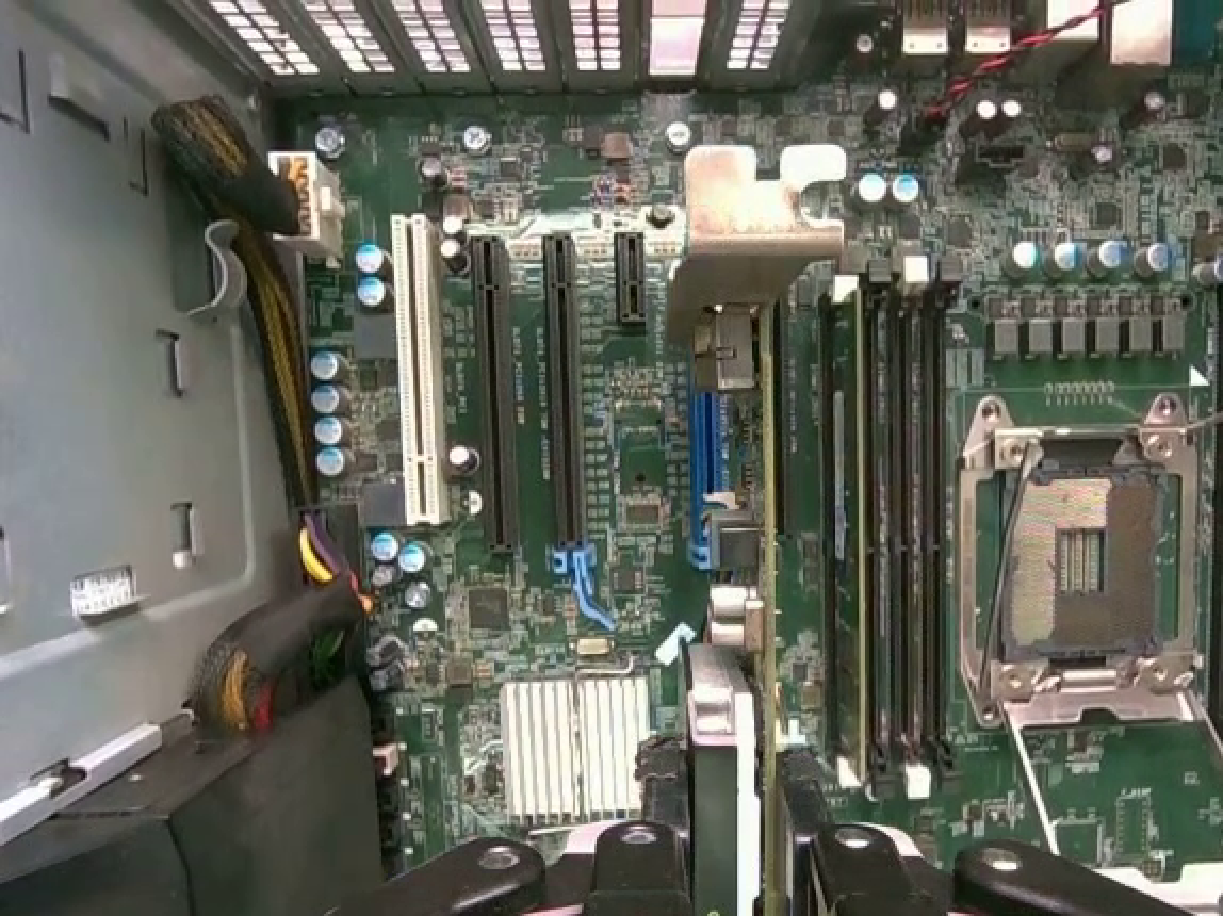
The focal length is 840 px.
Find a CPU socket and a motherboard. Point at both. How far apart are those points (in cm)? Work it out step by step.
CPU socket: pixel (1081, 512), depth: about 25.8 cm
Motherboard: pixel (930, 484), depth: about 25.5 cm
Offset in the image plane: about 4.9 cm
Depth offset = 25.8 - 25.5 = 0.3 cm
Total distance = sqrt(offset in the image plane^2 + depth offset^2) = sqrt(4.9^2 + 0.3^2) = 4.9 cm
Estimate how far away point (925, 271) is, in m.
0.23
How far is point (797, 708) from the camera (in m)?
0.26
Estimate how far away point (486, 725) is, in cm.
25.5
